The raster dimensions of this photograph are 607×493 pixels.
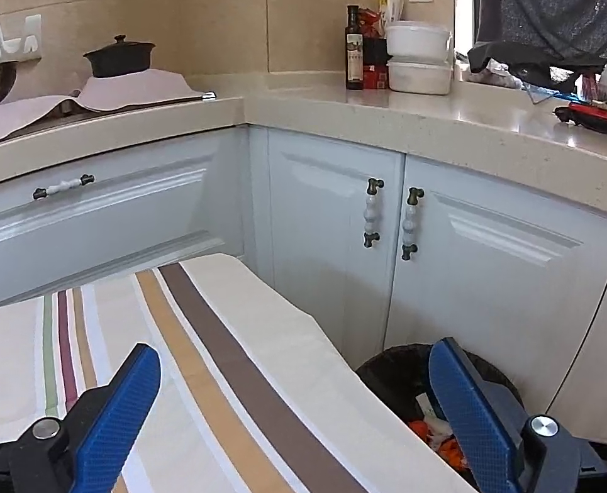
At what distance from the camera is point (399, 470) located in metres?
0.23

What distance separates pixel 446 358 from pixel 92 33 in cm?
128.2

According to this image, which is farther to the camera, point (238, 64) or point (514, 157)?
point (238, 64)

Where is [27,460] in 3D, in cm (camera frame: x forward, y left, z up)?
(5.4, 5.6, -4.4)

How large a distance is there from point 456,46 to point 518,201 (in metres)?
0.72

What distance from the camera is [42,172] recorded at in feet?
1.80

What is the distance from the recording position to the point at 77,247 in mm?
641

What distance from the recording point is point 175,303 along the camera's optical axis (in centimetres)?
40.8

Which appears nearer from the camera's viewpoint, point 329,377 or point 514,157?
point 329,377

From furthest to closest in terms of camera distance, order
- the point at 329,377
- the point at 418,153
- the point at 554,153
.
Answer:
the point at 418,153
the point at 554,153
the point at 329,377

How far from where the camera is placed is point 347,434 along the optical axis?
0.26m

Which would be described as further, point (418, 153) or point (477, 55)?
point (477, 55)

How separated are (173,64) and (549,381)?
4.388 feet

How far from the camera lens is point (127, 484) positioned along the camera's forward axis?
0.674 feet

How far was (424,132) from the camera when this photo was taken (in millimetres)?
491

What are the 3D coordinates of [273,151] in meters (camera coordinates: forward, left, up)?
(0.788, 0.062, 0.197)

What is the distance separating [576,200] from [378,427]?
33.2 cm

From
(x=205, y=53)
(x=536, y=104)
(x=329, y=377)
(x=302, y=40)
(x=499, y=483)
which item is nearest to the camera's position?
(x=499, y=483)

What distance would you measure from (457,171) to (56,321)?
21.41 inches

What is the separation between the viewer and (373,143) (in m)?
0.57

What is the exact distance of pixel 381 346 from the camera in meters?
0.73

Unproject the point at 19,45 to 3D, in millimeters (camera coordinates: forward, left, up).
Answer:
(746, 785, 561)

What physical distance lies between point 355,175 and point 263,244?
35.3 cm
